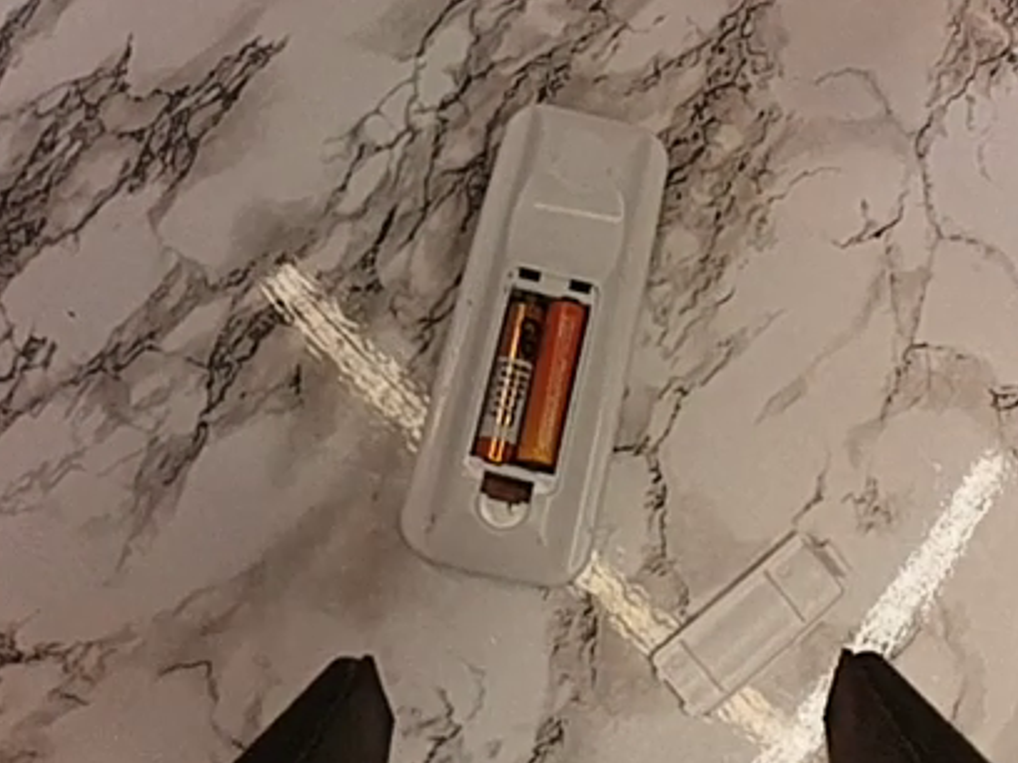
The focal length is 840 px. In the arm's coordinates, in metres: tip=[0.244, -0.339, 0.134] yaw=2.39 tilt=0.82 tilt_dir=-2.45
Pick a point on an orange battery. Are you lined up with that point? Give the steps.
Orange battery: at (567, 315)
Where the gripper would land if lowered straight down: (543, 643)
Gap right in the picture ≈ 0.005 m
Gap up in the picture ≈ 0.084 m
Picture right, in the arm's axes = (cos(yaw), sin(yaw)) = (cos(2.39), sin(2.39)) = (-0.731, 0.683)
Picture up, in the arm's axes = (-sin(yaw), cos(yaw)) = (-0.683, -0.731)
Move = gap right * picture right + gap up * picture up = 0.005 * (-0.731, 0.683) + 0.084 * (-0.683, -0.731) = (-0.061, -0.058) m
Goal = tip + move = (0.244, -0.339) + (-0.061, -0.058) = (0.183, -0.397) m
Distance to move = sqrt((-0.061)^2 + (-0.058)^2) = 0.084 m
Lined up (within 0.02 m)? 0.084 >= 0.02, so no
